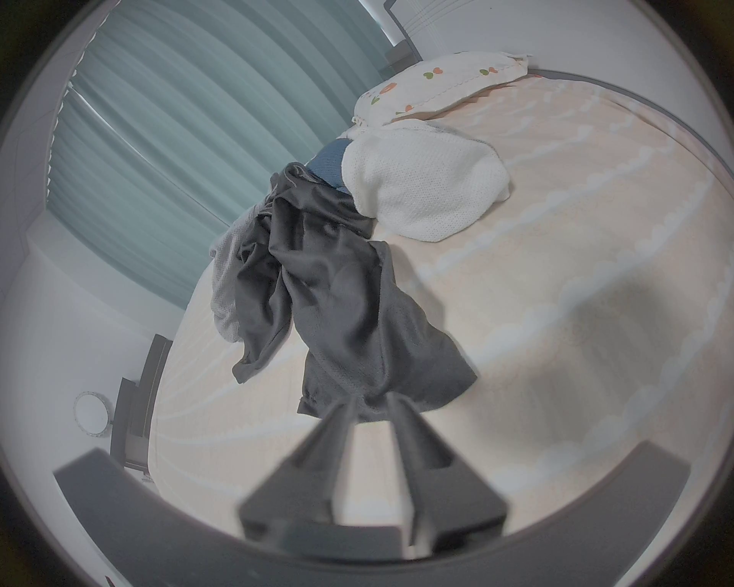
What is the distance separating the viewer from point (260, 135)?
0.945 m

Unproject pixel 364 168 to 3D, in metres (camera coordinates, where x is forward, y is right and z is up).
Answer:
(0.153, -0.002, 0.108)

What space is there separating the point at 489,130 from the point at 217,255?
453 millimetres

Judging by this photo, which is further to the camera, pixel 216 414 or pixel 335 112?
pixel 335 112

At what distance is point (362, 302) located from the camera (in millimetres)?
145

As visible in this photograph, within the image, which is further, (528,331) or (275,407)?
(275,407)

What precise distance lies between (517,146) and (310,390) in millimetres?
344

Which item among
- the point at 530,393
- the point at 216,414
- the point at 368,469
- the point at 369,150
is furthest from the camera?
the point at 216,414

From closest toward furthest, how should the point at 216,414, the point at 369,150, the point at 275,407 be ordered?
1. the point at 369,150
2. the point at 275,407
3. the point at 216,414

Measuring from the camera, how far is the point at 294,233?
8.73 inches

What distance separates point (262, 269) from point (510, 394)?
0.981 ft

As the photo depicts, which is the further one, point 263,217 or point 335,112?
point 335,112

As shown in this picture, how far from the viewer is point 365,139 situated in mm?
153

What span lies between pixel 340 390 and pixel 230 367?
25.7 centimetres

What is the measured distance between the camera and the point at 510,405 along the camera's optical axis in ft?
0.275

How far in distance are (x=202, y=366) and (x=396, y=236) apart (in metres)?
0.507

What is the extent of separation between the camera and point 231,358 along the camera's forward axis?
0.955ft

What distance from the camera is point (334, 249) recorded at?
0.629 feet

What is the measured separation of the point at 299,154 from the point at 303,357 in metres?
1.390

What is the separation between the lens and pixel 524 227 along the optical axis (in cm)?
12.4

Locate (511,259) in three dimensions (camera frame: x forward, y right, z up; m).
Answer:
(0.121, 0.104, 0.025)

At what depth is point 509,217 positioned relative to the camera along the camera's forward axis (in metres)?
0.136

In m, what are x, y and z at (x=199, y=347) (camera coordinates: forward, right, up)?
(0.443, -0.468, -0.151)
